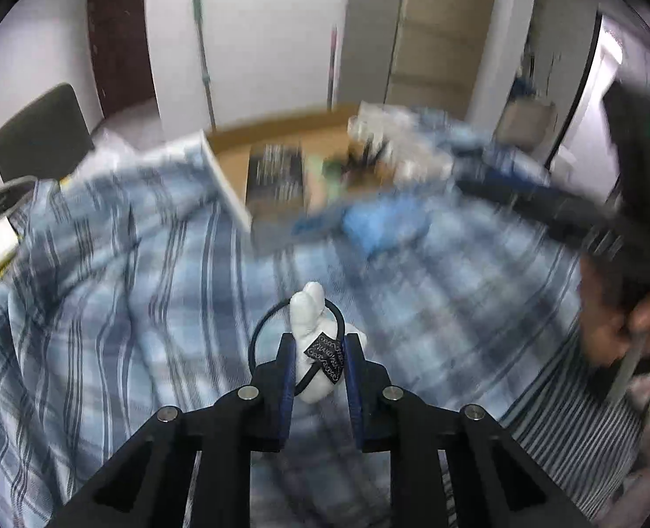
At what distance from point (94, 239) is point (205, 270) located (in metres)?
0.120

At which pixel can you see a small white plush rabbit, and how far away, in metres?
[309,326], 0.120 metres

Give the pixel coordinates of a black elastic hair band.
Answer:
[258,331]

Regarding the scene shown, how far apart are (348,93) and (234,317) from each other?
55.51 inches

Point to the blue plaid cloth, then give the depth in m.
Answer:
[122, 326], 0.150 m

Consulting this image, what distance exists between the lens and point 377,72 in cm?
94.7

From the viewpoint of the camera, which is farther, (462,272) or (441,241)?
(441,241)

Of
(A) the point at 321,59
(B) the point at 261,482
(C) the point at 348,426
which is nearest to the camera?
(B) the point at 261,482

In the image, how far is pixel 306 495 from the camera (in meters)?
0.113

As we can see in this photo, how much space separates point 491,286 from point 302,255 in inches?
7.16

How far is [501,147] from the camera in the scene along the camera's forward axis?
1.127ft

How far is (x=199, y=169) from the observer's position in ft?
0.891

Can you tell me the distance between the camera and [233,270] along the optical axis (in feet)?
0.693

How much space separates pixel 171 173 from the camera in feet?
0.809

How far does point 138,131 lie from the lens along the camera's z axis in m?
2.051

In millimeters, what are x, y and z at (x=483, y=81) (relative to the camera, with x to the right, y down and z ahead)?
(914, -1059, 1088)

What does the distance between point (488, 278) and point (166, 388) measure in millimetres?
287

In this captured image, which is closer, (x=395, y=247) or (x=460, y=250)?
(x=395, y=247)

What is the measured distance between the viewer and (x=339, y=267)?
22.2cm

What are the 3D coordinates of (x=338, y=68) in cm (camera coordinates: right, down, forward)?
(8.2, -107.4, 119.7)
